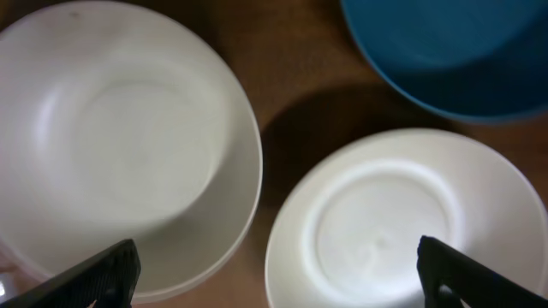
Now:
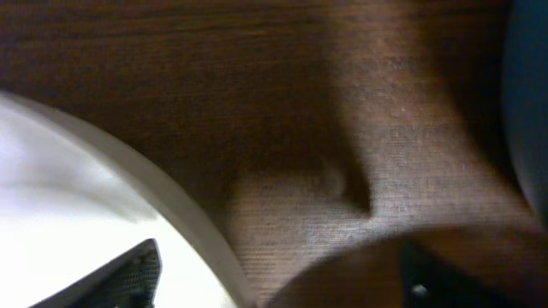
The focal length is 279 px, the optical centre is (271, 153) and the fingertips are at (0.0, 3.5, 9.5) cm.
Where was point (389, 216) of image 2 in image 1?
[309, 84]
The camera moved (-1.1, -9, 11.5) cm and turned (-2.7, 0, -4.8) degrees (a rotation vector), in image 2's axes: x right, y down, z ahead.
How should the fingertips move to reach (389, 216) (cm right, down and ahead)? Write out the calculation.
Match in image 1: (309, 84)
Lens distortion: small
With the camera's turn undone = (309, 84) rotated by (2.7, 0, 4.8) degrees = (316, 73)
Shift in y = 73 − 216 = -143 px
Pixels from centre = 73 − 153 = -80 px
Depth = (focal length × move down − pixels from centre × move ahead) / shift = (279 × (-9) − (-80) × 11.5) / (-143) = (-2511 − (-920)) / (-143) = -1591 / (-143) = 11.1 cm
Right of the camera = (x − centre x) × depth / focal length = (389 − 271) × 11.1 / 279 = 4.7 cm
Down from the camera = (y − centre y) × depth / focal length = (216 − 153) × 11.1 / 279 = 2.5 cm
Offset = (right, down, depth) − fingertips = (4.7, 2.5, 11.1) − (0.0, 3.5, 9.5) = (4.7, -1.0, 1.6) cm
Between the fingers? no
